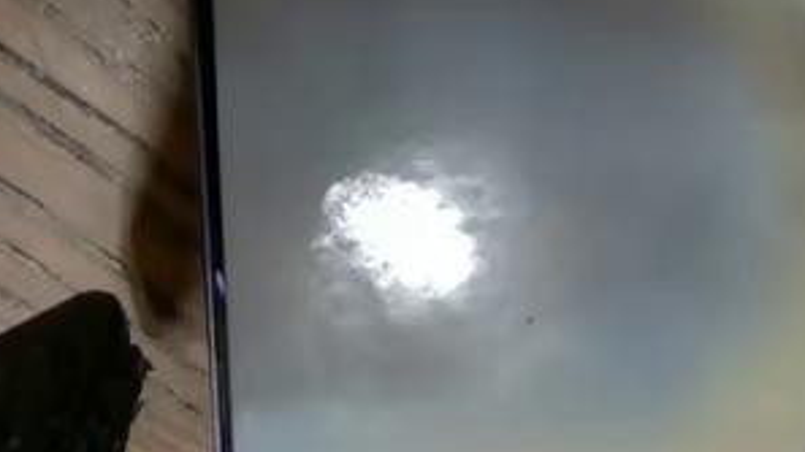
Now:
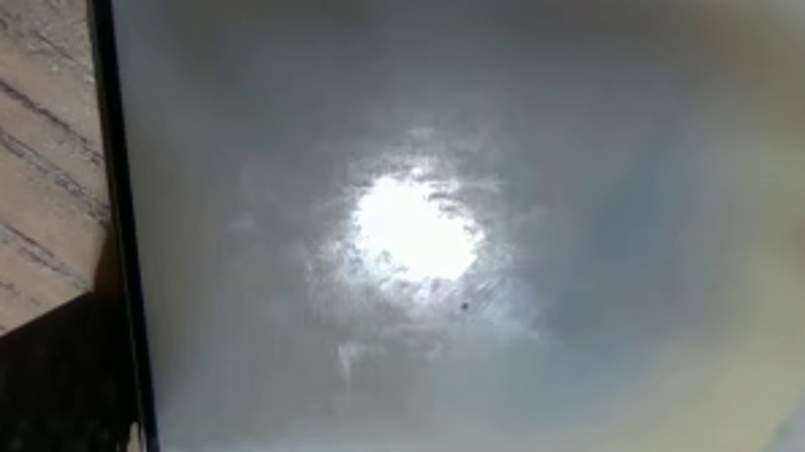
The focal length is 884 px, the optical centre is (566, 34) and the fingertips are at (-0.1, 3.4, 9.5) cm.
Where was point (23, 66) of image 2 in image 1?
[116, 95]
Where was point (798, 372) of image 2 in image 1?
out of view
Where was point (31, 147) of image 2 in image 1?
[120, 171]
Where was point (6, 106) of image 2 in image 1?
[99, 133]
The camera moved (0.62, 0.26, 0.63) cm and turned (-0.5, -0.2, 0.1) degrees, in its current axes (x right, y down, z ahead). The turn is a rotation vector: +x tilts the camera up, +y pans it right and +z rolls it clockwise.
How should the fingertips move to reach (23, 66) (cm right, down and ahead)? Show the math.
Match in image 1: (116, 95)
Lens distortion: small
Corrected for the turn = (116, 95) rotated by (0.5, 0.2, -0.1) degrees = (120, 88)
Shift in x = 120 - 23 = 97 px
Pixels from centre = 120 - 566 = -446 px
Depth = (focal length × move right - pixels from centre × move ahead) / shift = (884 × 0.62 - (-446) × 0.63) / 97 = (548.08 - (-280.98)) / 97 = 829.06 / 97 = 8.5 cm
Right of the camera = (x - centre x) × depth / focal length = (23 - 566) × 8.5 / 884 = -5.2 cm
Down from the camera = (y - centre y) × depth / focal length = (66 - 34) × 8.5 / 884 = 0.3 cm
From the fingertips = (right, down, depth) - fingertips = (-5.2, 0.3, 8.5) - (-0.1, 3.4, 9.5) = (-5.1, -3.1, -1.0) cm
Is that point where the fingertips would close? no
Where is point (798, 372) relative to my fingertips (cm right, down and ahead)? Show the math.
Match in image 1: out of view, so can't triangulate
Depth ≈ 9.5 cm
Right of the camera = (x - centre x) × depth / focal length = (798 - 566) × 9.5 / 884 = 2.5 cm
Down from the camera = (y - centre y) × depth / focal length = (372 - 34) × 9.5 / 884 = 3.6 cm
From the fingertips = (right, down, depth) - fingertips = (2.5, 3.6, 9.5) - (-0.1, 3.4, 9.5) = (2.6, 0.2, 0.0) cm
Is that point where the fingertips would close? maybe
